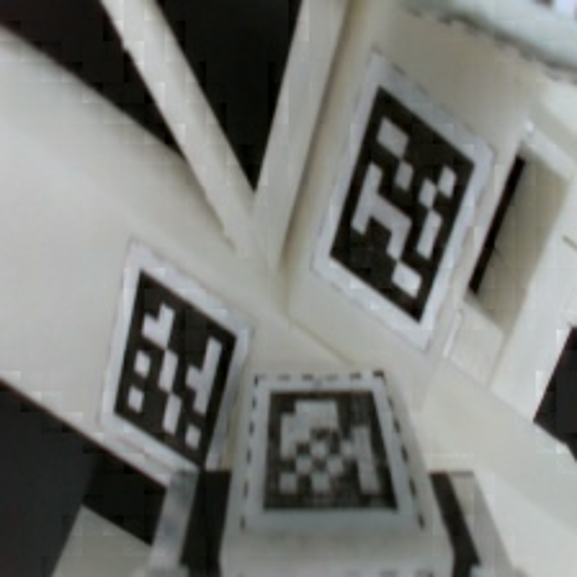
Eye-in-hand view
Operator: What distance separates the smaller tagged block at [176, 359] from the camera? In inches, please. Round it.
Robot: 3
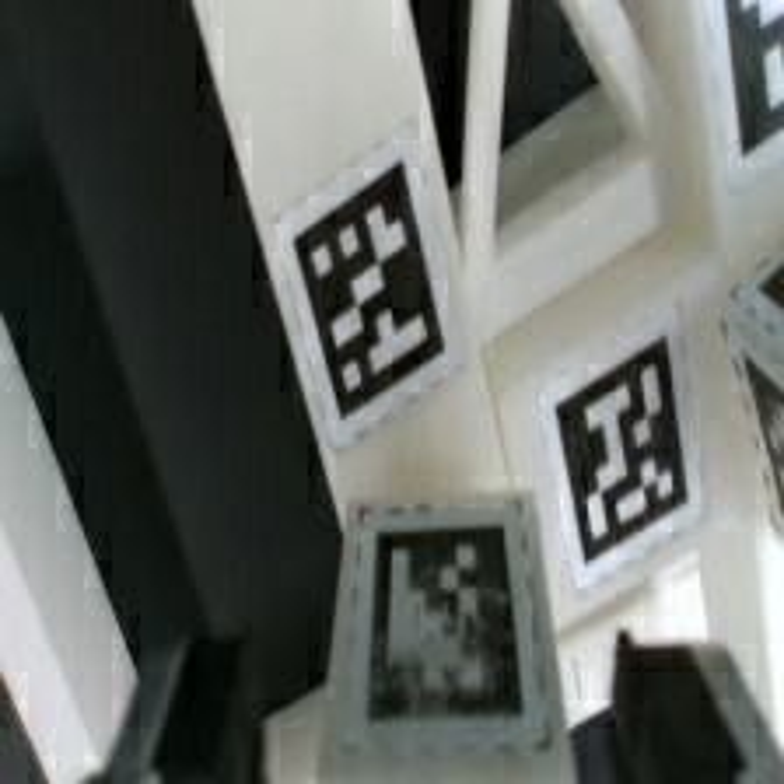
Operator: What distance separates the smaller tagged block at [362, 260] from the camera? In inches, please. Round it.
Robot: 4
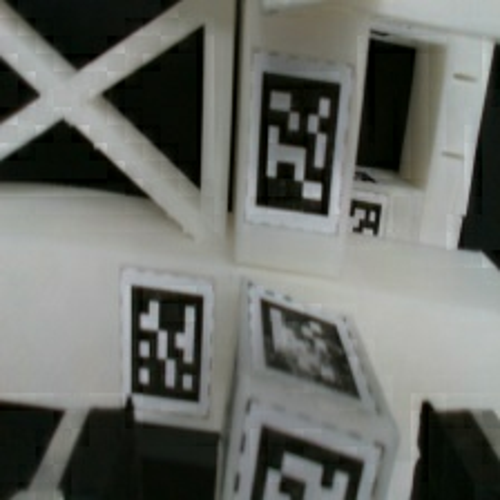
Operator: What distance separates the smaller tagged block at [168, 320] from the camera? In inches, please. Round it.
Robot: 4
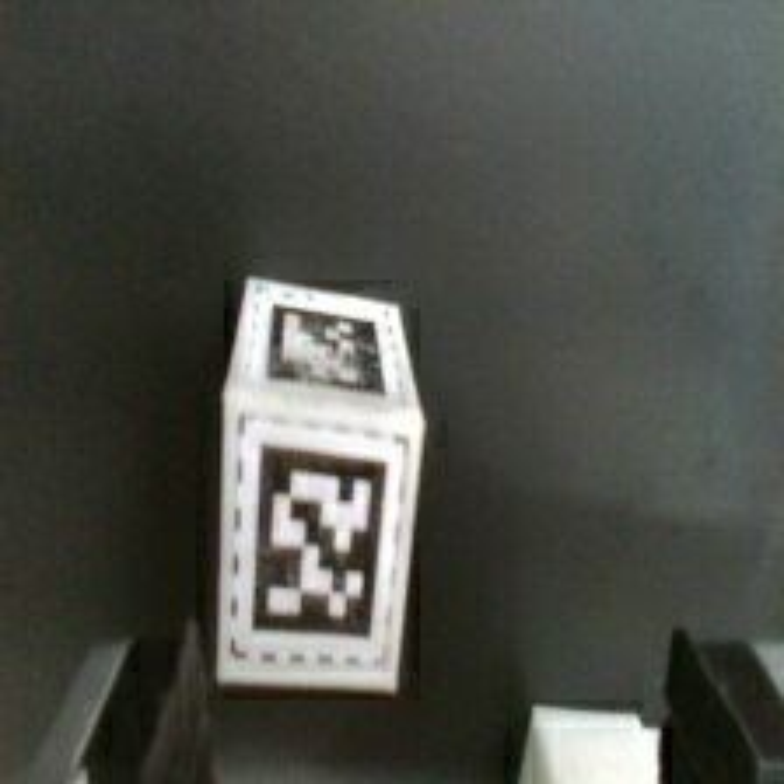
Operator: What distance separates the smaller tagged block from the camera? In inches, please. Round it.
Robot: 3
